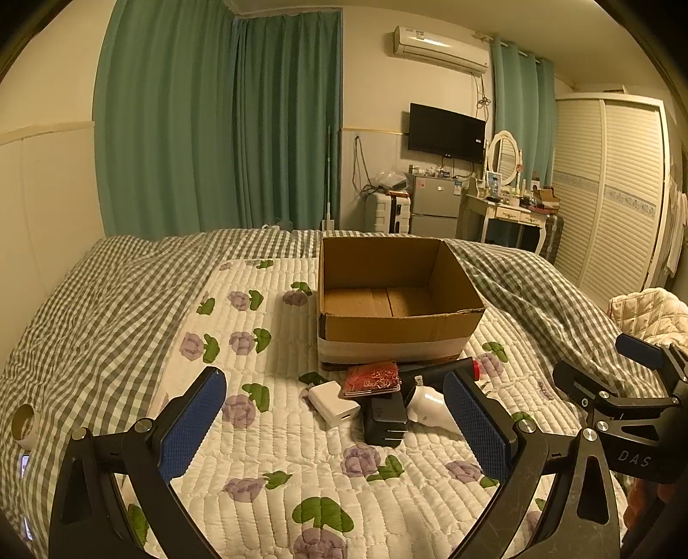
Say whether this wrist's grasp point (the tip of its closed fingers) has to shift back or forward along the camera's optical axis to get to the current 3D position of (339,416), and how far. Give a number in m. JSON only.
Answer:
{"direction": "forward", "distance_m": 0.141}

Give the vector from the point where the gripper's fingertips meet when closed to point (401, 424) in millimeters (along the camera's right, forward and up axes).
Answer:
(71, 113, -99)

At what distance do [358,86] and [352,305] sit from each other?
2.222 m

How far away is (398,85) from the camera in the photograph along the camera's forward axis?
1714mm

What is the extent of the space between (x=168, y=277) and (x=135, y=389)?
1.048 feet

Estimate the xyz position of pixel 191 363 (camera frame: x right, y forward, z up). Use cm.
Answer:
(-17.6, 28.8, -8.7)

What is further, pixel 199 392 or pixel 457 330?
pixel 457 330

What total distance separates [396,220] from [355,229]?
554mm

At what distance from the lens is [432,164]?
203.1 centimetres

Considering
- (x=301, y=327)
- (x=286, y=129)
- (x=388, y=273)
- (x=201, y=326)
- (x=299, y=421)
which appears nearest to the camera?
(x=299, y=421)

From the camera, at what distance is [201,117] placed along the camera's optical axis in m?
1.295

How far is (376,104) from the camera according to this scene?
1.822 m

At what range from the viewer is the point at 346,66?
65.50 inches

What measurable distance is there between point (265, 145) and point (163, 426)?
7.997 ft

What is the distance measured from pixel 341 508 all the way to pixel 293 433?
11.5 centimetres

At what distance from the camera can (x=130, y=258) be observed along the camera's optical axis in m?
0.578

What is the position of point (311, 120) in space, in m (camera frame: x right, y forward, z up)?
(-0.189, 1.935, 1.505)

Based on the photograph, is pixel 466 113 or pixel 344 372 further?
pixel 466 113

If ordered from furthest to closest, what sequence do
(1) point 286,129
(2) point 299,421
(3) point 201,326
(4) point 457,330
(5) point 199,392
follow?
1. (1) point 286,129
2. (3) point 201,326
3. (4) point 457,330
4. (2) point 299,421
5. (5) point 199,392

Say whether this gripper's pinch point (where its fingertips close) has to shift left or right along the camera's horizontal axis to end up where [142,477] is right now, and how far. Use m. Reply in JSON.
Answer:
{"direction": "left", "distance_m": 0.048}

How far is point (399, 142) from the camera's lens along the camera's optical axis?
196.5cm

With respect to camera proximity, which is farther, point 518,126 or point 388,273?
point 518,126

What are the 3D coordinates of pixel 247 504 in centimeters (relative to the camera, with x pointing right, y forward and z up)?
(-7.1, 15.7, -17.2)

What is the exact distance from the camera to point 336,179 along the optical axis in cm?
215.5

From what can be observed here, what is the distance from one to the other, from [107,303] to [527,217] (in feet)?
8.582

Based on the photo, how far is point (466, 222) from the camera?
2.116m

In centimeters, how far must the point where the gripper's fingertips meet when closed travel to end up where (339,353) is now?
20.5
